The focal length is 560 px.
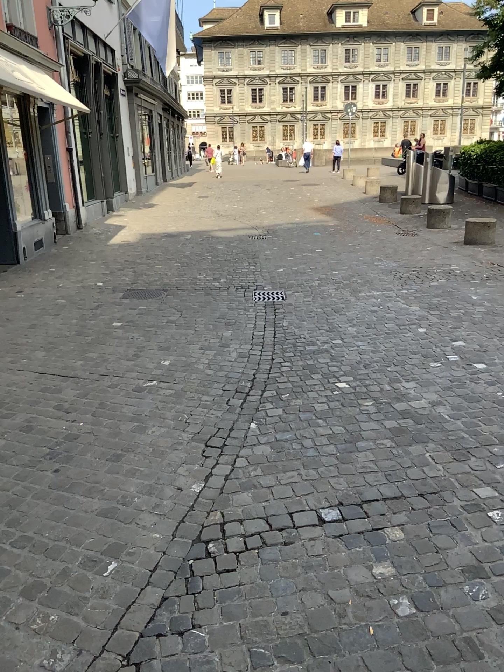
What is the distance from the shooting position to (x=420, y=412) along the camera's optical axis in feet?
11.3

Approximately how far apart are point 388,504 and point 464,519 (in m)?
0.33

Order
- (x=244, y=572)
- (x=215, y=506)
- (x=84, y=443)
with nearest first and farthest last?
(x=244, y=572) < (x=215, y=506) < (x=84, y=443)

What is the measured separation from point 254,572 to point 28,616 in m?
0.83

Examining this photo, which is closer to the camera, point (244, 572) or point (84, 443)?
point (244, 572)

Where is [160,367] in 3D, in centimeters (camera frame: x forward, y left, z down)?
(438, 71, 30)

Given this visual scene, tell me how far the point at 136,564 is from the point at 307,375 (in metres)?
2.18

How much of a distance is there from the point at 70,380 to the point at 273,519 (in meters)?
2.19

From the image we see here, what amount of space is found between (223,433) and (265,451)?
339mm

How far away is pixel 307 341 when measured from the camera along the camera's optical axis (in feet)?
16.0

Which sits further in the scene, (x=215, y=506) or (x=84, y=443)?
(x=84, y=443)

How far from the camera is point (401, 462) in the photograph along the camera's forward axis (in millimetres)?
2914

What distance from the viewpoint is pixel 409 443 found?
309 centimetres

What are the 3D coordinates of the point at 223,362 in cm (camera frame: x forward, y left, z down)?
(448, 22, 27)

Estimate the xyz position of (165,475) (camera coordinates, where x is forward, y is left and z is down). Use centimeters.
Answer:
(290, 44, 76)

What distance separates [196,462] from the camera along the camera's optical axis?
3.03 m

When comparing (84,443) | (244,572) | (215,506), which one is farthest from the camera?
(84,443)

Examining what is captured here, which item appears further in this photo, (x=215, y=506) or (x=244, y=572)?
(x=215, y=506)

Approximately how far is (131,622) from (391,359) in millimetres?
2914

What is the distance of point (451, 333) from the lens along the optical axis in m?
4.86

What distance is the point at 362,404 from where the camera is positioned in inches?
143

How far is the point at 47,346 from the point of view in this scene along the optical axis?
4875 mm

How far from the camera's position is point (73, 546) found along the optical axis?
2363 millimetres
